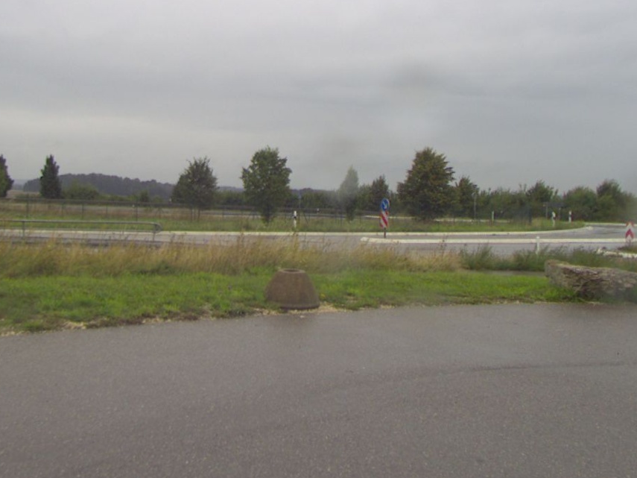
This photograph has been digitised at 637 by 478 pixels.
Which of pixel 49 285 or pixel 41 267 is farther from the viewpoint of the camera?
pixel 41 267

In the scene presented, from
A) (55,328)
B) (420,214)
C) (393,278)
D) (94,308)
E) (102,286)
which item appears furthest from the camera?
(420,214)

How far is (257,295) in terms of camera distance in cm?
925

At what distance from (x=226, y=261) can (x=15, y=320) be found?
489 centimetres

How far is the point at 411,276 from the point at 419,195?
4506 centimetres

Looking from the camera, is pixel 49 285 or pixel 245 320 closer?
pixel 245 320

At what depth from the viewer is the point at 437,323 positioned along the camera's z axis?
8459 mm

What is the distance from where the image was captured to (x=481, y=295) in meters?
10.6

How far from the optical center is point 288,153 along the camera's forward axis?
149 feet

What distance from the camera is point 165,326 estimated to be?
745 centimetres

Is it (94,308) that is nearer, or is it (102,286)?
(94,308)

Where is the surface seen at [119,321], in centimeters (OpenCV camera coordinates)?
(-206, 83, 750)

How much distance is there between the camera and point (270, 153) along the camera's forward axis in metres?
44.9

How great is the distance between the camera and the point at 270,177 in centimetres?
4446

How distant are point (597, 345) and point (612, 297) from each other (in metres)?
3.52

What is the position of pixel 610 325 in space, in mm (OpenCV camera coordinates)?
(3188, 912, 8950)

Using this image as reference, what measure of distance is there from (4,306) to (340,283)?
16.1ft

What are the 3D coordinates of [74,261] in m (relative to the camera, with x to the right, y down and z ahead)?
(-3.52, 0.32, 10.28)

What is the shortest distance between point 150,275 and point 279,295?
2106mm

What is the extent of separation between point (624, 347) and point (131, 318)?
16.0 ft

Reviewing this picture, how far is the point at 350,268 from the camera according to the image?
492 inches

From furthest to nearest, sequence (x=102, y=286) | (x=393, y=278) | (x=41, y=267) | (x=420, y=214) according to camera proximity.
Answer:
(x=420, y=214), (x=393, y=278), (x=41, y=267), (x=102, y=286)

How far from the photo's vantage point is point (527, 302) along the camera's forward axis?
34.0 ft
